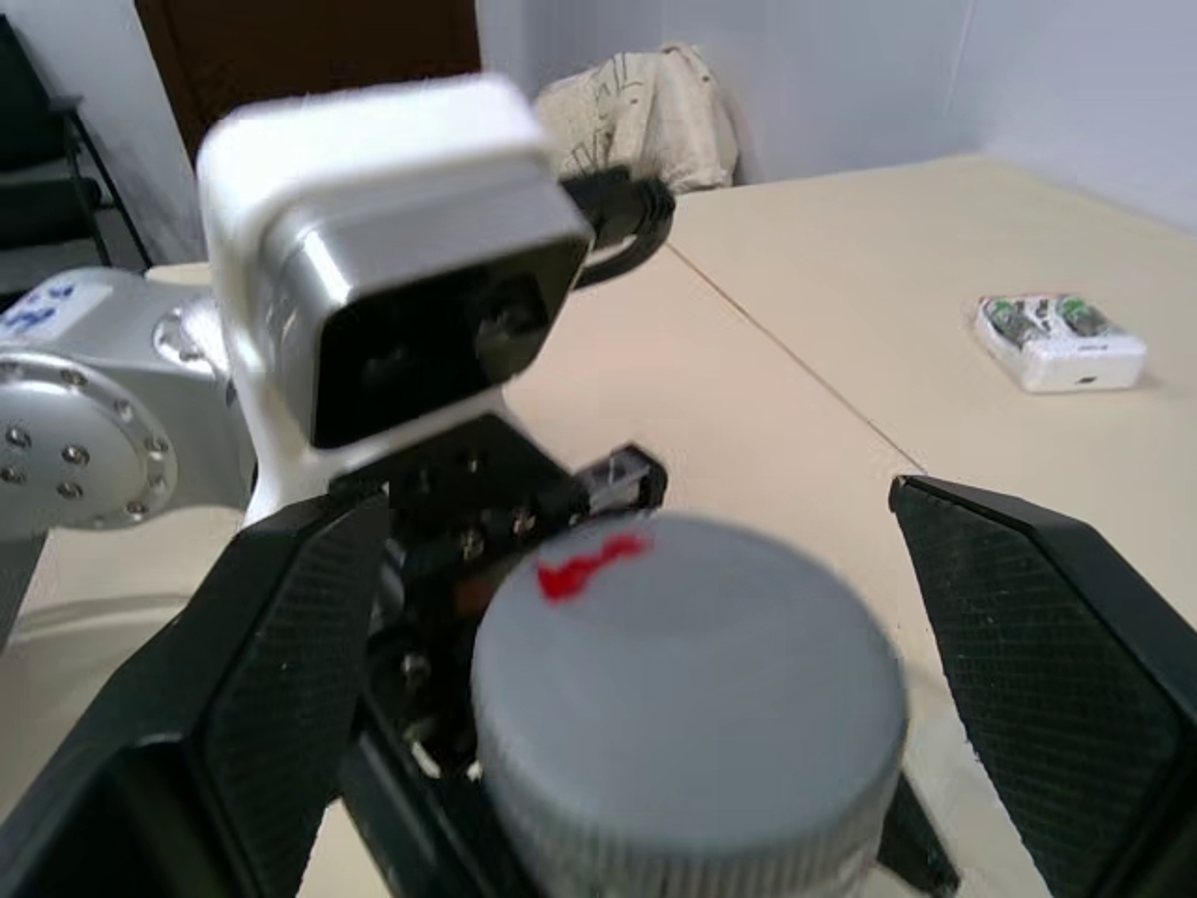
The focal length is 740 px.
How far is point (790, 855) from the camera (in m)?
0.07
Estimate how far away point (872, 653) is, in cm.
8.8
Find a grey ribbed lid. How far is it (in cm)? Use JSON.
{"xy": [692, 719], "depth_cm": 7.2}
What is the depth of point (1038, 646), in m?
0.07
